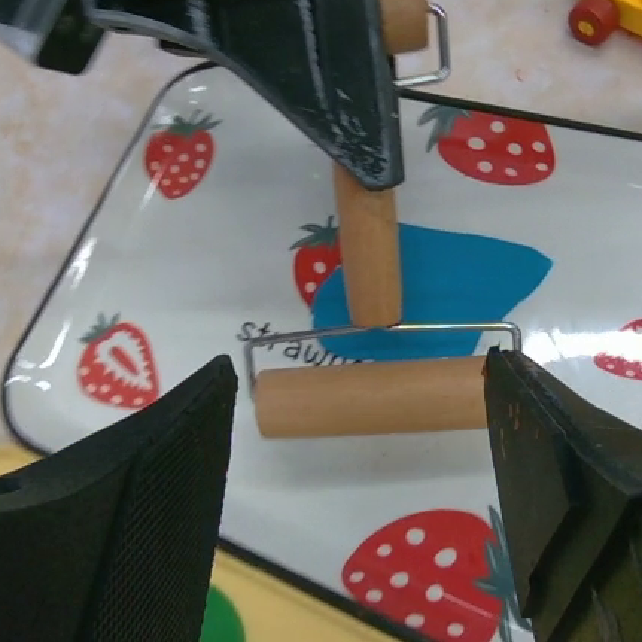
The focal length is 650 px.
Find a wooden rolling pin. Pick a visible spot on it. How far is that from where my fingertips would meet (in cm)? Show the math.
Where the fingertips would meet: pixel (369, 368), depth ~ 14.9 cm
Wooden rolling pin: pixel (392, 396), depth ~ 25.7 cm
Forward = object depth - fingertip depth = 25.7 - 14.9 = 10.8 cm
Right of the fingertips ~ 0.9 cm
Down from the fingertips ~ 2.5 cm
Total distance = sqrt(forward**2 + right**2 + down**2) = sqrt(10.8**2 + 0.9**2 + 2.5**2) = 11.1 cm
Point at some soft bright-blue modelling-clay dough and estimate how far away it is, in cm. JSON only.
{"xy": [471, 273], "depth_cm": 33.8}
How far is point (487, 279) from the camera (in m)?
0.34
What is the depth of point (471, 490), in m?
0.30
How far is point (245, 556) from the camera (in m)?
0.31
